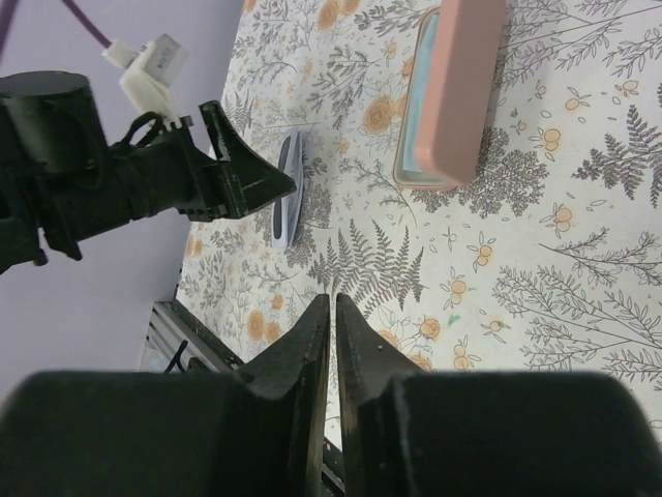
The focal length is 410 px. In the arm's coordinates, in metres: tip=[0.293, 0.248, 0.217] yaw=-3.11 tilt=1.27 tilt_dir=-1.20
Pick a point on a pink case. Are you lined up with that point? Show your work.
Pink case: pixel (458, 90)
Where the gripper would land if it went straight down: (542, 327)
Offset right in the picture: about -0.007 m
Offset up in the picture: about 0.158 m
Picture right, in the arm's axes = (cos(yaw), sin(yaw)) = (cos(-3.11), sin(-3.11)) = (-1.000, -0.032)
Picture up, in the arm's axes = (-sin(yaw), cos(yaw)) = (0.032, -1.000)
Move = offset right * picture right + offset up * picture up = -0.007 * (-1.000, -0.032) + 0.158 * (0.032, -1.000) = (0.012, -0.158) m
New position = tip + move = (0.293, 0.248) + (0.012, -0.158) = (0.305, 0.090) m
Distance to move = sqrt(0.012^2 + (-0.158)^2) = 0.158 m
Lined up (within 0.02 m)? 0.158 >= 0.02, so no
